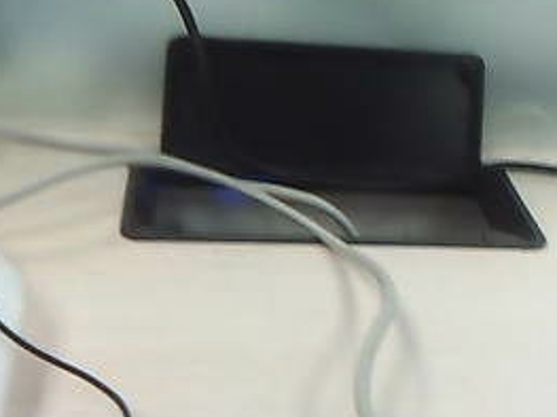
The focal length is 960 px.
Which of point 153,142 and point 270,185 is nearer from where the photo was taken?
point 270,185

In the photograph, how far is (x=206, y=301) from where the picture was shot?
522 millimetres

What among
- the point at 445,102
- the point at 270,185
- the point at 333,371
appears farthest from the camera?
the point at 445,102

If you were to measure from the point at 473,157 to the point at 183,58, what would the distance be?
0.21m

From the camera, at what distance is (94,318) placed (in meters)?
0.51

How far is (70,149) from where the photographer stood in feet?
2.17

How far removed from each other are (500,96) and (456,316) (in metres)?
0.24

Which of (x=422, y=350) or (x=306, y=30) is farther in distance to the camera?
(x=306, y=30)

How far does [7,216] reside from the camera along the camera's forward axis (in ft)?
1.91

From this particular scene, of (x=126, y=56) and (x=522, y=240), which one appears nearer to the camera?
(x=522, y=240)

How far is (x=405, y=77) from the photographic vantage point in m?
0.66

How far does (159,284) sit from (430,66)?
0.833 feet

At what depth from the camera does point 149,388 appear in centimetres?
46.3

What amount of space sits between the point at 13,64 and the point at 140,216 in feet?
0.54

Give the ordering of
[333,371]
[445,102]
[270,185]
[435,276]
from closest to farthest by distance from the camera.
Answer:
[333,371] → [435,276] → [270,185] → [445,102]

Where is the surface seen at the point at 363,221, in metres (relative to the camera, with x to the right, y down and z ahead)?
(0.053, 0.008, 0.608)

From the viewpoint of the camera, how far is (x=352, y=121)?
2.150ft

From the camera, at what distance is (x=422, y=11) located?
0.66 m

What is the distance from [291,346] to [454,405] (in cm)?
8.6

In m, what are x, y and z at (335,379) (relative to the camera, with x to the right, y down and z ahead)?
(0.028, 0.082, 0.476)

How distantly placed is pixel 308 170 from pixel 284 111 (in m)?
0.04

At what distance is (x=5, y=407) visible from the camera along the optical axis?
0.45 metres

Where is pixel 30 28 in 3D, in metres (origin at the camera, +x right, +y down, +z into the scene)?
(-0.166, -0.122, 0.658)
